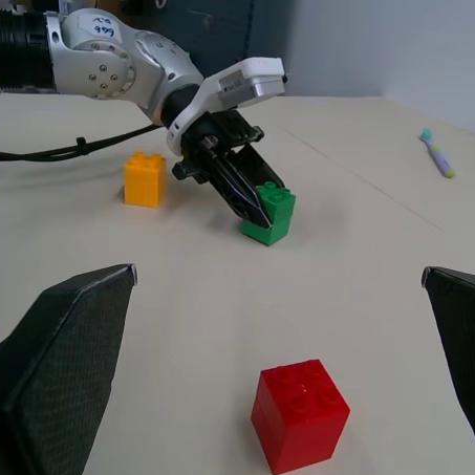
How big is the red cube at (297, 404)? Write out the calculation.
True size: about 4.7 cm
Edge pixels: (284, 365), (317, 463)
Size in pixels = sqrt((317 - 284)^2 + (463 - 365)^2) = 103 px
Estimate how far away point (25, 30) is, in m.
0.287
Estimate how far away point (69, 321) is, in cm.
6.7
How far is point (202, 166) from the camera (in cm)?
32.8
